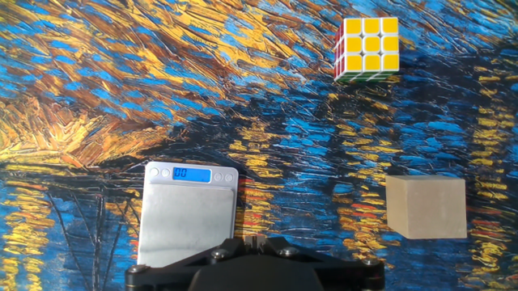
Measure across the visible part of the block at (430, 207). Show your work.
Real size ≈ 7.7 cm
Opposite edges: (387, 207), (465, 207)
Size in the image = 465 - 387 = 78 px
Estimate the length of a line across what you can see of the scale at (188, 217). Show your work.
Real size ≈ 10.3 cm
Opposite edges: (142, 213), (234, 220)
Size in the image = sqrt((234 - 142)^2 + (220 - 213)^2) = 92 px
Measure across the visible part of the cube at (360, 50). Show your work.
Real size ≈ 6.6 cm
Opposite edges: (334, 50), (398, 50)
Size in the image = 398 - 334 = 64 px
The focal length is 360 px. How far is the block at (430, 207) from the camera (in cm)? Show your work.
Distance from the camera = focal length * real size / size in the image = 360 * 7.7 / 78 = 35.5 cm
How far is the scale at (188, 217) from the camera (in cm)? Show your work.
Distance from the camera = focal length * real size / size in the image = 360 * 10.3 / 92 = 40.3 cm
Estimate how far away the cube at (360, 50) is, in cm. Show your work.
Distance from the camera = focal length * real size / size in the image = 360 * 6.6 / 64 = 37.1 cm
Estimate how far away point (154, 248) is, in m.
0.41
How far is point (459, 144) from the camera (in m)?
0.42
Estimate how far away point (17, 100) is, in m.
0.42
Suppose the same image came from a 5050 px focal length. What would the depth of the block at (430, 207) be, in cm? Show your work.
Distance from the camera = focal length * real size / size in the image = 5050 * 7.7 / 78 = 498.5 cm
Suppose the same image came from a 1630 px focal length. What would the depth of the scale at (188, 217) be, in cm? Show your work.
Distance from the camera = focal length * real size / size in the image = 1630 * 10.3 / 92 = 182.5 cm
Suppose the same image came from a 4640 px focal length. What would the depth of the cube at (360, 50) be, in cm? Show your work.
Distance from the camera = focal length * real size / size in the image = 4640 * 6.6 / 64 = 478.5 cm
